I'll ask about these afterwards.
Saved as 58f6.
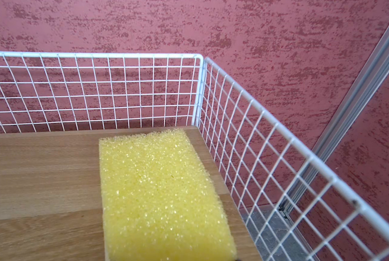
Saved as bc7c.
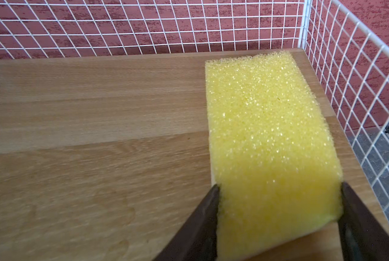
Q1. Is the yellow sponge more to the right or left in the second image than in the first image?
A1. Right

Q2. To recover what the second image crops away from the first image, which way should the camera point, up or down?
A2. Up

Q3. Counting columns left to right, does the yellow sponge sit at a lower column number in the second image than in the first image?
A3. No

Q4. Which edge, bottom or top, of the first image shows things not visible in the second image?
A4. Top

